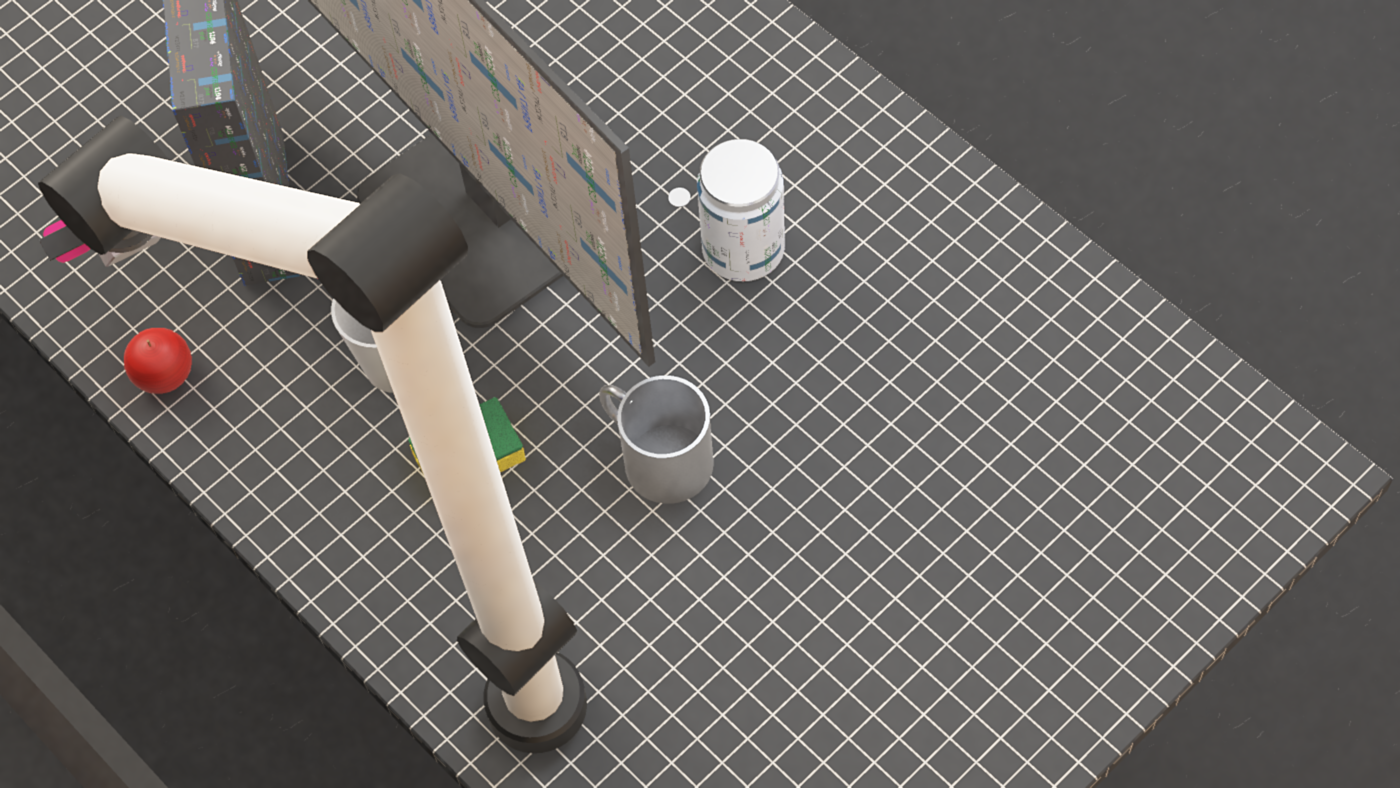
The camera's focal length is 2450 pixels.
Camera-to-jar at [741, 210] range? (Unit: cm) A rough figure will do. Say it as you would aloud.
Two hundred thirty-two centimetres.

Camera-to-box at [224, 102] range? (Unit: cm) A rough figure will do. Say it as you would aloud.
Two hundred nineteen centimetres.

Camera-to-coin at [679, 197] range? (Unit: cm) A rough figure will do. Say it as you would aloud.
Two hundred forty-eight centimetres.

